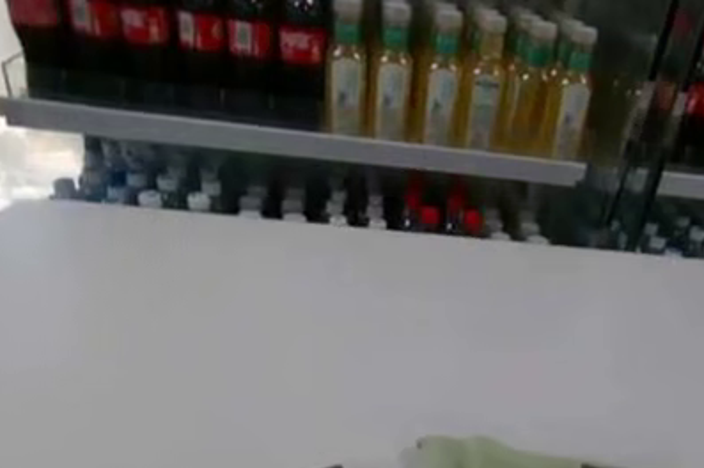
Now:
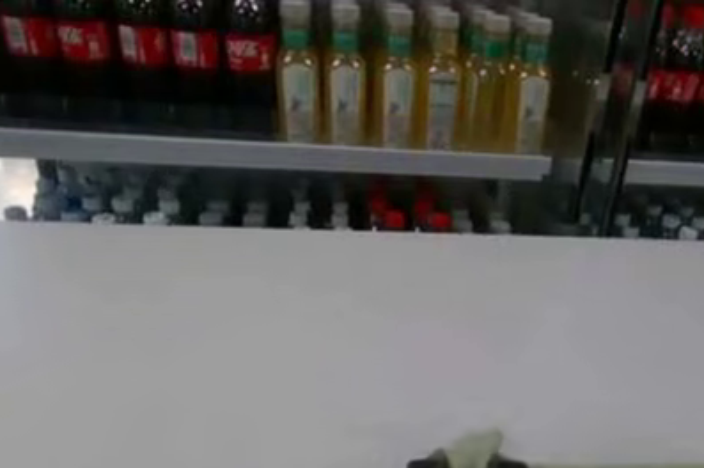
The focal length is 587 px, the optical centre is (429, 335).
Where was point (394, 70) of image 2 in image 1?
[440, 69]
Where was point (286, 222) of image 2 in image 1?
[323, 210]
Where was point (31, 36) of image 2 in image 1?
[95, 16]
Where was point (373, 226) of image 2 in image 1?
[406, 220]
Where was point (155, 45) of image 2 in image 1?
[212, 32]
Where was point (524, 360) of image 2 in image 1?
[569, 360]
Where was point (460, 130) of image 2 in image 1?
[499, 132]
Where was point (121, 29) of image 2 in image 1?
[181, 15]
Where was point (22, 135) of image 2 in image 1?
[78, 111]
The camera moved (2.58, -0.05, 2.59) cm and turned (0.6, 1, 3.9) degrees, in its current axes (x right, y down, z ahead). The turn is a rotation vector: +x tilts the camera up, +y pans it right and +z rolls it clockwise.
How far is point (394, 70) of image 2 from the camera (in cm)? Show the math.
Same point in image 1: (440, 69)
Lens distortion: small
Without the rotation = (440, 69) rotated by (-0.6, -1, -3.9) degrees = (412, 77)
Parallax in x = 412 - 394 = 18 px
Pixels from centre = 412 - 429 = -17 px
Depth = (focal length * move right - pixels from centre * move ahead) / parallax = (587 * 2.58 - (-17) * 2.59) / 18 = (1514.46 - (-44.03)) / 18 = 1558.49 / 18 = 86.6 cm
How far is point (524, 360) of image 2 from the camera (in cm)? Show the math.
Same point in image 1: (569, 360)
Lens distortion: small
Without the rotation = (569, 360) rotated by (-0.6, -1, -3.9) degrees = (560, 357)
Parallax in x = 560 - 524 = 36 px
Pixels from centre = 560 - 429 = 131 px
Depth = (focal length * move right - pixels from centre * move ahead) / parallax = (587 * 2.58 - 131 * 2.59) / 36 = (1514.46 - 339.29) / 36 = 1175.17 / 36 = 32.6 cm
